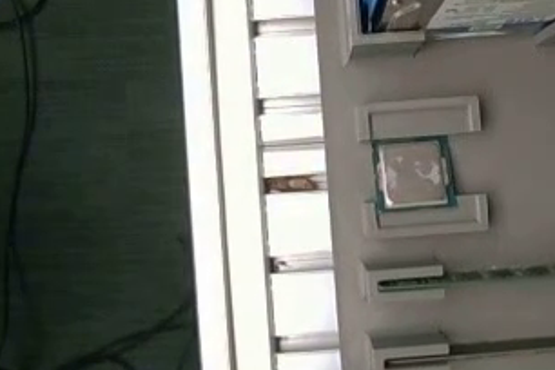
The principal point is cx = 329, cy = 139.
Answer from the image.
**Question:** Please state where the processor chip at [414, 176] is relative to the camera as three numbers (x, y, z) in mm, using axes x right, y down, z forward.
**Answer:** (41, 18, 345)

